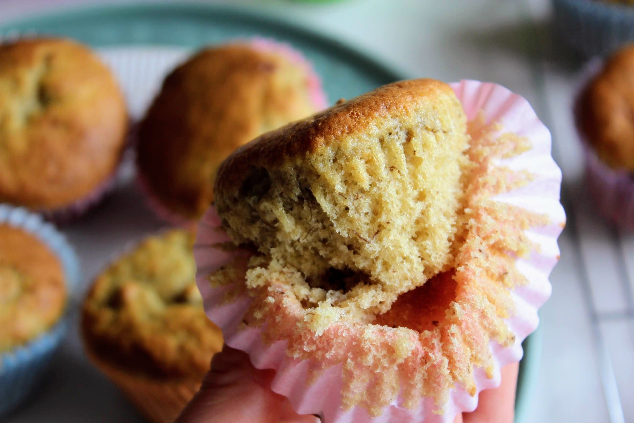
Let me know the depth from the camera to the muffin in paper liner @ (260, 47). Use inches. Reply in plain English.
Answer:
The camera is separated from the muffin in paper liner @ (260, 47) by 12.2 in.
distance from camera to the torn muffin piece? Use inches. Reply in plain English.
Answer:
Along the camera's viewing axis, the torn muffin piece is 6.5 in out.
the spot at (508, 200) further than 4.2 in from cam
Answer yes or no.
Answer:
yes
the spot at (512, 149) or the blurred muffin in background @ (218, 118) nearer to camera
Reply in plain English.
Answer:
Of the spot at (512, 149) and the blurred muffin in background @ (218, 118), the camera is closer to the spot at (512, 149).
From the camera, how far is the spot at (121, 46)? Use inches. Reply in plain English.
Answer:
The spot at (121, 46) sits 13.7 in from the camera.
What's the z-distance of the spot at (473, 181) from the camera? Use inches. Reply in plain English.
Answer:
Along the camera's viewing axis, the spot at (473, 181) is 6.8 in out.
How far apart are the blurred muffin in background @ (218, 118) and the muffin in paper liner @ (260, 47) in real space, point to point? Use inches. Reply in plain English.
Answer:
Straight-line distance, the blurred muffin in background @ (218, 118) to the muffin in paper liner @ (260, 47): 1.6 in.
